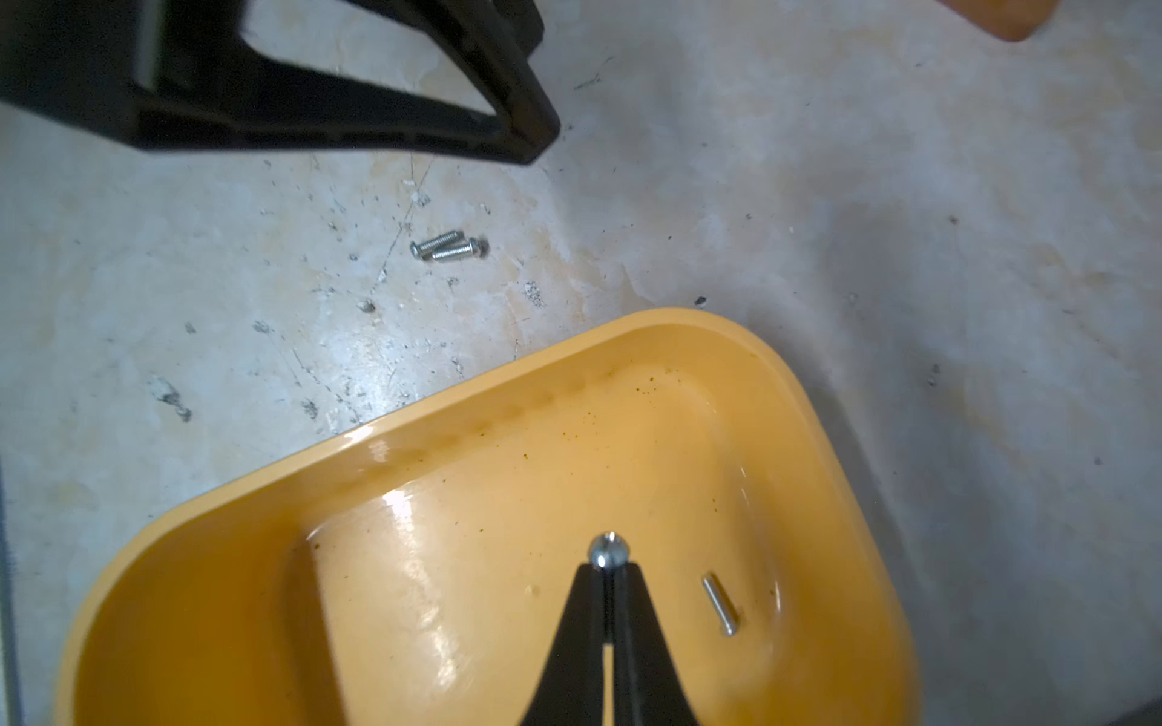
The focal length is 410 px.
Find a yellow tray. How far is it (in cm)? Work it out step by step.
Pixel: (629, 332)
Edges: (162, 517), (863, 517)
Size in pixels = 863 − 162 = 701 px
Real size ≈ 22.3 cm
Depth = focal length × real size ÷ size in pixels = 410 × 22.3 ÷ 701 = 13.0 cm
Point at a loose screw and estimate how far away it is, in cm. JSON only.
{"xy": [719, 604], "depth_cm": 18.6}
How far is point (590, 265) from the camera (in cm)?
21.5
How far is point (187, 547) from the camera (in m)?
0.139
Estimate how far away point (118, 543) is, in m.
0.189
